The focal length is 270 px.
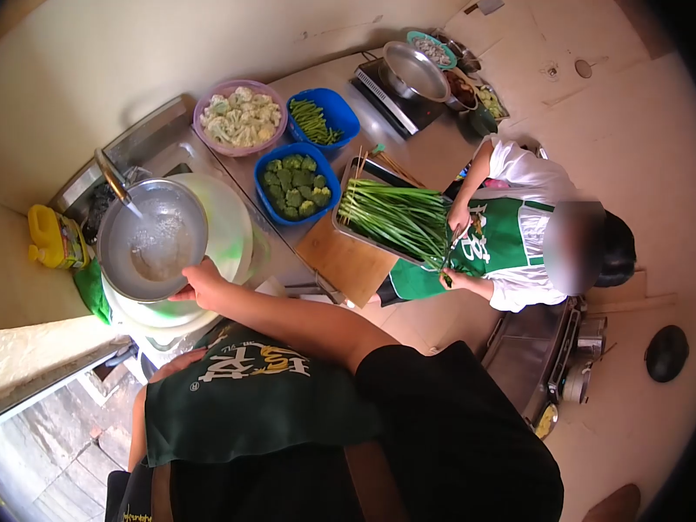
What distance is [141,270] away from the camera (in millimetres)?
437

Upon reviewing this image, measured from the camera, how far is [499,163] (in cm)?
69.0

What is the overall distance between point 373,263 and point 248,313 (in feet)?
1.549

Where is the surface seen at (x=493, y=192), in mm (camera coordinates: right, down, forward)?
(496, -226, 787)

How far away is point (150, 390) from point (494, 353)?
278.6 centimetres

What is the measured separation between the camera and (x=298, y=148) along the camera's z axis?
674mm

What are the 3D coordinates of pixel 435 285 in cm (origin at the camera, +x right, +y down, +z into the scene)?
(44.2, 12.4, 129.0)

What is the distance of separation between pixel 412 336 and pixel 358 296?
4.150ft

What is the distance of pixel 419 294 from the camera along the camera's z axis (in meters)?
1.317

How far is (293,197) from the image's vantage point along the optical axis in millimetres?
664

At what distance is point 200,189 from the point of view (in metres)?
0.632

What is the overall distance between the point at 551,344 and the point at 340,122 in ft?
7.280

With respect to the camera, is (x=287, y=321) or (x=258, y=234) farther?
(x=258, y=234)

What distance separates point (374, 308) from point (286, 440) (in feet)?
5.367

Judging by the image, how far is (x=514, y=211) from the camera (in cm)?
67.0

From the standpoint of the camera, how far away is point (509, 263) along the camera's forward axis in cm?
73.7

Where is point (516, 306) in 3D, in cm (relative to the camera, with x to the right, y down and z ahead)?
(60.6, 16.1, 80.8)

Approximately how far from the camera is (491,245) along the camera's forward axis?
759 millimetres

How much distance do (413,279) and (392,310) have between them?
540mm
